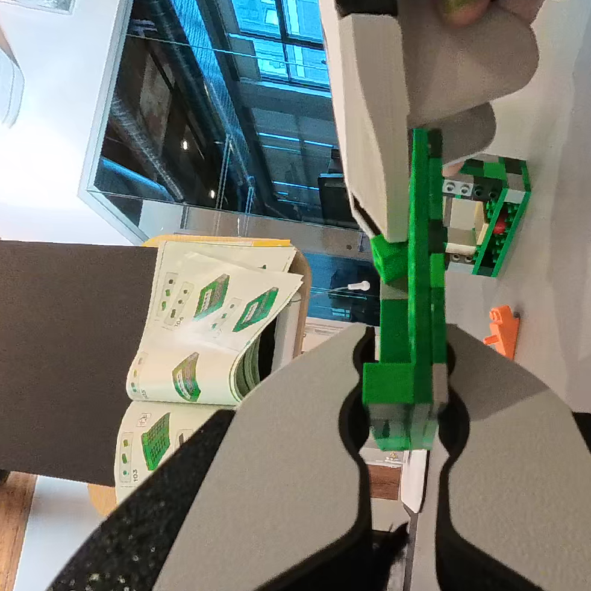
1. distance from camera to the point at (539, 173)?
approximately 24.6 cm
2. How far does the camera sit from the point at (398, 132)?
approximately 13.3 cm
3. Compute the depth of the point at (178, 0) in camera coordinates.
approximately 472.8 cm
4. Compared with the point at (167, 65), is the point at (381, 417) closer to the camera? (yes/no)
yes
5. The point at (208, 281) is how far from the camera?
approximately 60.0 cm
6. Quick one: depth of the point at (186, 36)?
approximately 492.8 cm
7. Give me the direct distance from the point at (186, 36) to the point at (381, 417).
approximately 538.5 cm
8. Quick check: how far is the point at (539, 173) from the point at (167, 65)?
approximately 530.8 cm
